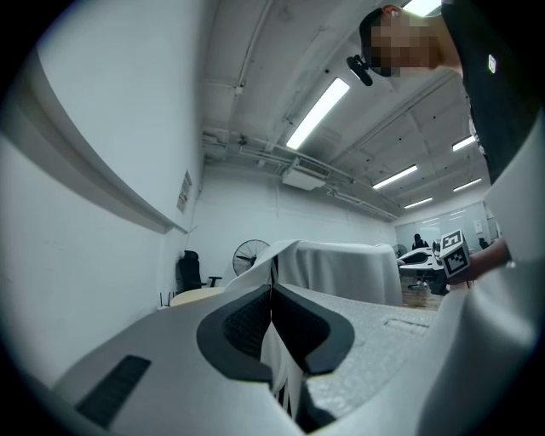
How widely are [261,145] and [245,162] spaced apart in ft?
1.947

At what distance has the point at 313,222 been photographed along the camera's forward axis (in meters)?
3.367

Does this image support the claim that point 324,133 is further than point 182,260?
Yes

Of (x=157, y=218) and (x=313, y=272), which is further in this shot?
(x=157, y=218)

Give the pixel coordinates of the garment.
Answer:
(341, 269)

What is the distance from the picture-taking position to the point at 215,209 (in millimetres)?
2460

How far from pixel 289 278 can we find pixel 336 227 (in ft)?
13.158

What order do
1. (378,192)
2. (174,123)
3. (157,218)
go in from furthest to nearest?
1. (378,192)
2. (157,218)
3. (174,123)

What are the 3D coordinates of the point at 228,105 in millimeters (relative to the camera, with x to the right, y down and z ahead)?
(-655, -1685, 1477)

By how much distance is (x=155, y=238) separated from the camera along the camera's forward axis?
1.123 meters

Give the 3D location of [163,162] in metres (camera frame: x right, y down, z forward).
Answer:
(-0.990, -0.518, 0.907)

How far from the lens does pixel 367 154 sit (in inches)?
112.16

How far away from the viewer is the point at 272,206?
298.3 centimetres

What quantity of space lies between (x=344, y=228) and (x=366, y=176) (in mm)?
2011

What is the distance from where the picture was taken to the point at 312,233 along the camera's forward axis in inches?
128.26

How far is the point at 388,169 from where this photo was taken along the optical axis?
325.3 centimetres

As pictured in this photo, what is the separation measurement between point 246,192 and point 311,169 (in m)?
1.501

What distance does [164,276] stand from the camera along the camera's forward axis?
50.35 inches
